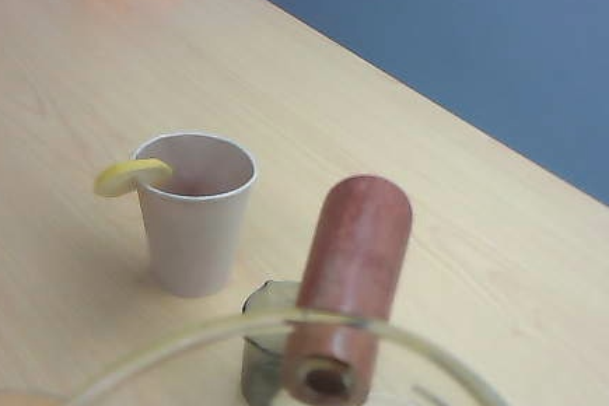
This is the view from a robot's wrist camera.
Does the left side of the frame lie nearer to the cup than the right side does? Yes
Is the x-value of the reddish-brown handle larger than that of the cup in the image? Yes
